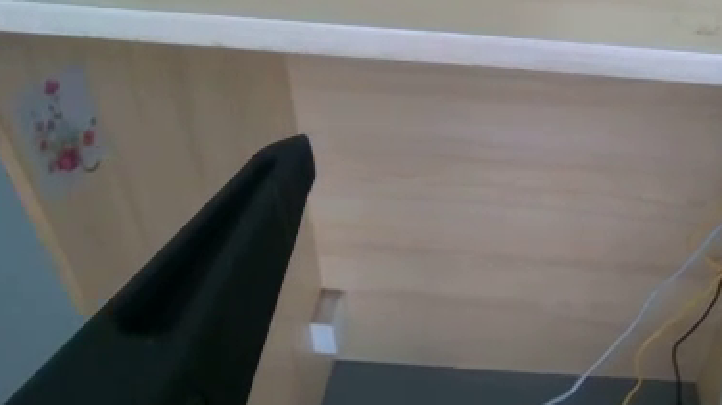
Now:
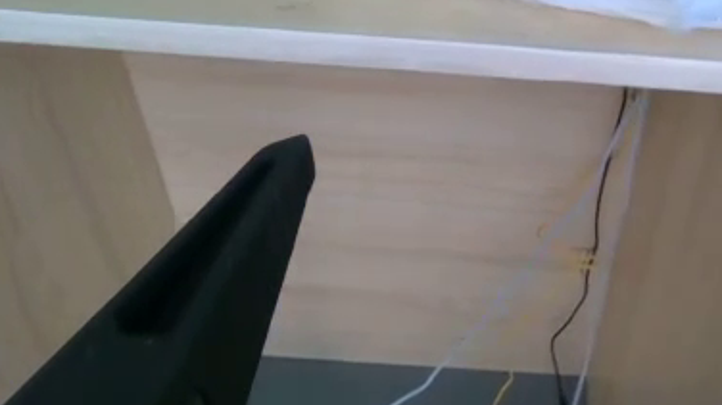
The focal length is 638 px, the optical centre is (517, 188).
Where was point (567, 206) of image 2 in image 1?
[713, 214]
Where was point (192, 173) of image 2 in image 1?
[341, 185]
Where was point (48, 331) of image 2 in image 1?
hidden
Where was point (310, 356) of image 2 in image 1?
[427, 364]
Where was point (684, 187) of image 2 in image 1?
out of view
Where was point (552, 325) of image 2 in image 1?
[676, 332]
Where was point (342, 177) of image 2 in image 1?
[492, 187]
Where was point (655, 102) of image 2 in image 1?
out of view
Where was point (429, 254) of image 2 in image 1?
[565, 263]
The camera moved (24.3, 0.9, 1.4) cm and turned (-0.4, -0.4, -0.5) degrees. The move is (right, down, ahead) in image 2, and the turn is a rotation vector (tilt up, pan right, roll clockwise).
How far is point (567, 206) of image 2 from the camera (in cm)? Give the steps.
Match in image 1: (713, 214)
Lens distortion: small
With the camera's turn undone = (713, 214) rotated by (0.4, 0.4, 0.5) degrees = (718, 211)
Parallax in x = 718 - 567 = 151 px
Pixels from centre = 718 - 517 = 201 px
Depth = (focal length * move right - pixels from centre * move ahead) / parallax = (638 * 24.3 - 201 * 1.4) / 151 = (15503.4 - 281.4) / 151 = 15222 / 151 = 100.8 cm
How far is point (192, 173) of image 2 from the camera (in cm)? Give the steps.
Match in image 1: (341, 185)
Lens distortion: small
With the camera's turn undone = (341, 185) rotated by (0.4, 0.4, 0.5) degrees = (346, 179)
Parallax in x = 346 - 192 = 154 px
Pixels from centre = 346 - 517 = -171 px
Depth = (focal length * move right - pixels from centre * move ahead) / parallax = (638 * 24.3 - (-171) * 1.4) / 154 = (15503.4 - (-239.4)) / 154 = 15742.8 / 154 = 102.2 cm
